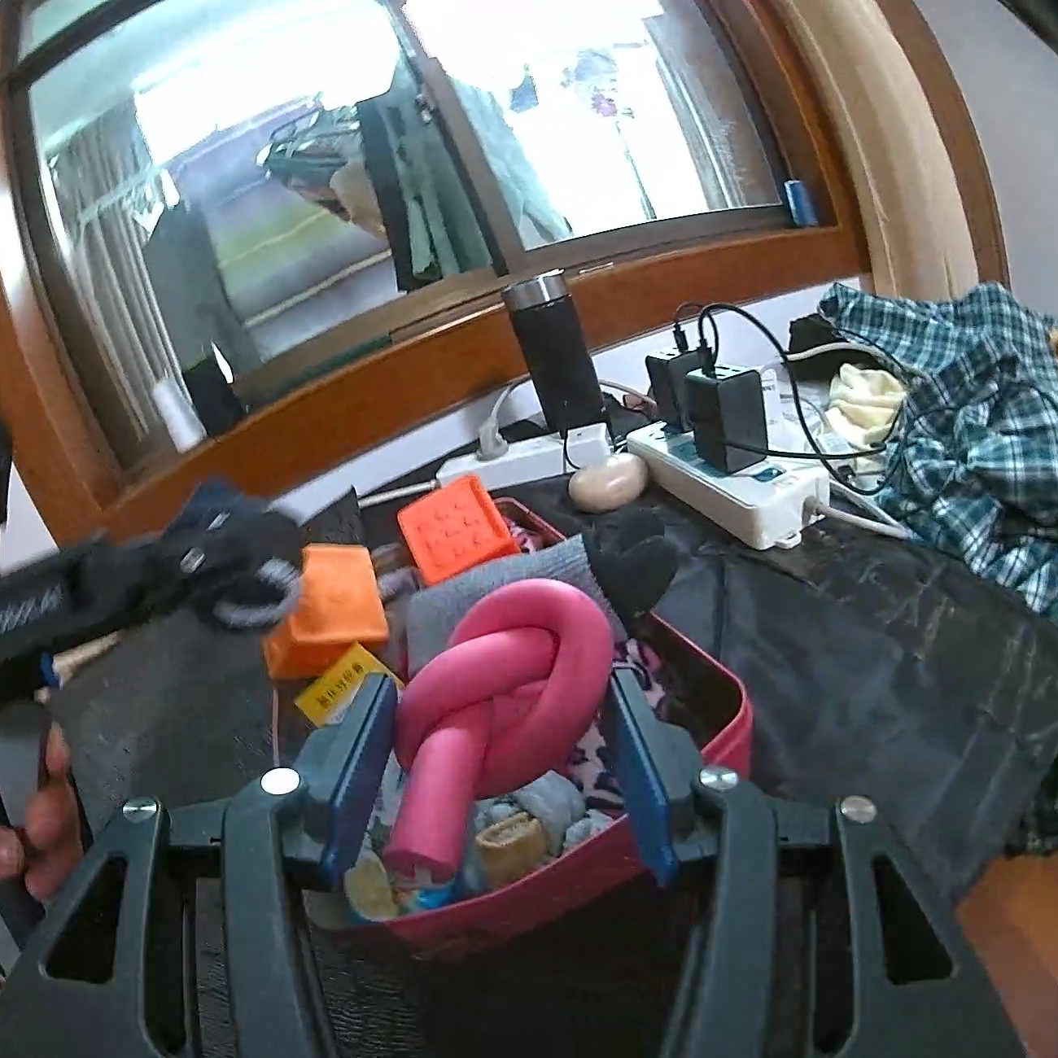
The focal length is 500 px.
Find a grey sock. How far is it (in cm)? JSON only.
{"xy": [436, 608], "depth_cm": 21.1}
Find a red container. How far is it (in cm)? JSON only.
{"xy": [477, 924], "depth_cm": 13.0}
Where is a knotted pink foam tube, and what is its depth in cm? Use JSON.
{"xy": [500, 706], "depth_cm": 11.6}
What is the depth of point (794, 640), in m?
0.223
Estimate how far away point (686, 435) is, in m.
0.386
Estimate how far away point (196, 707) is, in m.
0.364
